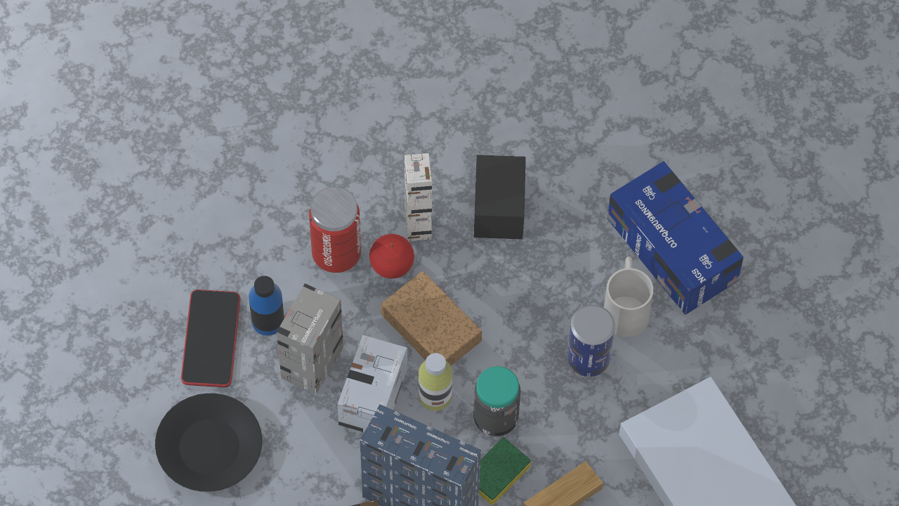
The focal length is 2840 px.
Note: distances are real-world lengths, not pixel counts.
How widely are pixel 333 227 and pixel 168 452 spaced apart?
0.42 metres

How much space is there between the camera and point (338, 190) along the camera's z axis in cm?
428.3

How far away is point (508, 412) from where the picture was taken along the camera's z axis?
4.19m

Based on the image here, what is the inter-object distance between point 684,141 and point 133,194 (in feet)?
2.87

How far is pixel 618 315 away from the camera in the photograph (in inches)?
168.79

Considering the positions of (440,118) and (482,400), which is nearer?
(482,400)

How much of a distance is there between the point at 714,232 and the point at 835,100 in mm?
363

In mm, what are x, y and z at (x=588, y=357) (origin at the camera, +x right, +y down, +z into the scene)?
(208, 156, 4246)

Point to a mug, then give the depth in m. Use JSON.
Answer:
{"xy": [629, 299], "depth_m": 4.368}

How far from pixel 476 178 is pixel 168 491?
0.68 meters

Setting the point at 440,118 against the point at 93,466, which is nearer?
the point at 93,466

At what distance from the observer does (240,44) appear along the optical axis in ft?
15.01

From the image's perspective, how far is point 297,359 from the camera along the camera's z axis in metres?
4.21

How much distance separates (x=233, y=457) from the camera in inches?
167.03

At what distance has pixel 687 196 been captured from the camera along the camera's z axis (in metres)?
4.36

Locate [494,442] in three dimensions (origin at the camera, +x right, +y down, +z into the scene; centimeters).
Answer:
(6.7, 28.4, 426.2)

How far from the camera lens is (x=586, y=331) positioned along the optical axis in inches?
165.84
